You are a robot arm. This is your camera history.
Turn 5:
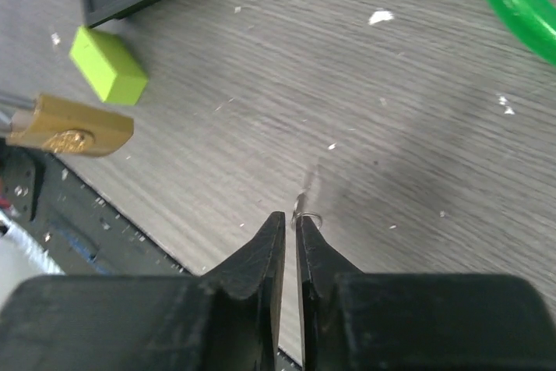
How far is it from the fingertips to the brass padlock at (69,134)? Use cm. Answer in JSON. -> {"result_cm": 9.1}
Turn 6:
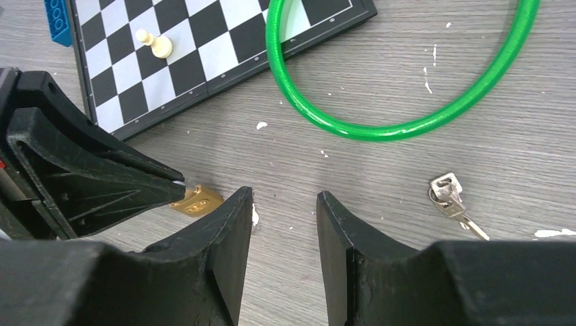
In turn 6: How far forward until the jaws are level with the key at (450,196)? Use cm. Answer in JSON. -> {"result_cm": 3.3}
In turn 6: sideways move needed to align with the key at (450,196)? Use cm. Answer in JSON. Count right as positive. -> {"right_cm": 11.7}
